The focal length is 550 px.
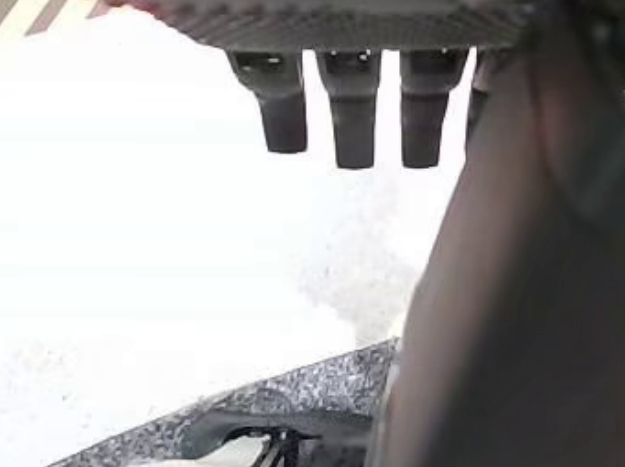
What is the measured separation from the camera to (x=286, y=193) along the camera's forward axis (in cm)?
60.1

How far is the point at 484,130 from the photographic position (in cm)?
8.2

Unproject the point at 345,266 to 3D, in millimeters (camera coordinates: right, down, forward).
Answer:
(34, 35, 580)

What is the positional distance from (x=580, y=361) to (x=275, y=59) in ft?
0.248

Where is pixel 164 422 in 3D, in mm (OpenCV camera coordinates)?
(-133, 172, 552)

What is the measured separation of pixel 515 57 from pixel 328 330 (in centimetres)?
50.7

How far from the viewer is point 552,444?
0.087 metres

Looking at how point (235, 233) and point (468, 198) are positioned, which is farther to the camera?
point (235, 233)

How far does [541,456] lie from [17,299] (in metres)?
0.591

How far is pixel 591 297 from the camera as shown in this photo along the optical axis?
0.228ft

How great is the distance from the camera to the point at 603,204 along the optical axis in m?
0.062

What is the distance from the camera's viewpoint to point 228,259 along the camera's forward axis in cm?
58.7

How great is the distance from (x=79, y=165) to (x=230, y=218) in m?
0.168

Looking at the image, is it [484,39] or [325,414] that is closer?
[484,39]

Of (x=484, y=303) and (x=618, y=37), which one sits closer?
(x=618, y=37)

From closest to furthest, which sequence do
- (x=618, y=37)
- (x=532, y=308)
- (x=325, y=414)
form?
(x=618, y=37) < (x=532, y=308) < (x=325, y=414)

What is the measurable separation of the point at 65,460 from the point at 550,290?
56.3 centimetres

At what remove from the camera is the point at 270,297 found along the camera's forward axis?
57.6cm

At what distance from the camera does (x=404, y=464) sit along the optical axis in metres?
0.110

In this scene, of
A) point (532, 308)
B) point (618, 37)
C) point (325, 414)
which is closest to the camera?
point (618, 37)

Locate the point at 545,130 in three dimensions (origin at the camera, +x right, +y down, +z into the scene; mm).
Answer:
(30, -13, 67)

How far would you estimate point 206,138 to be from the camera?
62.0 centimetres

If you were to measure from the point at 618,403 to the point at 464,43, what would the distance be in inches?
2.25
